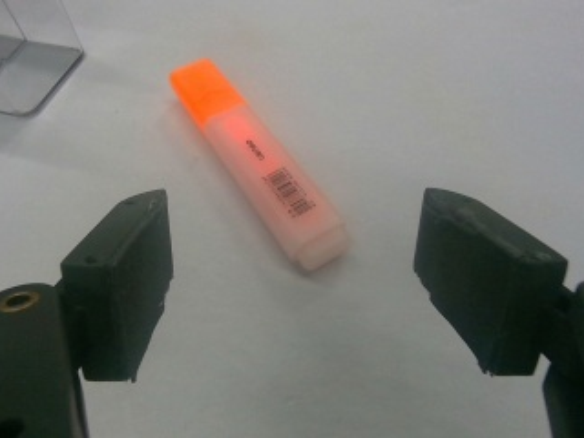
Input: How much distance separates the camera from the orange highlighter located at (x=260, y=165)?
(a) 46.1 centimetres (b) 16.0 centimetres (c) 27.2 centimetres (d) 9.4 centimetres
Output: b
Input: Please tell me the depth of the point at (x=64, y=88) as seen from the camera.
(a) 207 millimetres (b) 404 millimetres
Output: a
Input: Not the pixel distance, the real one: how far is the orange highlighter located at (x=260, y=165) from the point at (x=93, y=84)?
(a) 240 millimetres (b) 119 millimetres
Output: b
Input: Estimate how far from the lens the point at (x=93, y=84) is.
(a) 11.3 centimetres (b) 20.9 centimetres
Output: b
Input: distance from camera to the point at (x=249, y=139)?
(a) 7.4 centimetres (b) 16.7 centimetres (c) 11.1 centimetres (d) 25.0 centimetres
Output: b
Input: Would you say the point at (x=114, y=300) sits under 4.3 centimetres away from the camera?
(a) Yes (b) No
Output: b
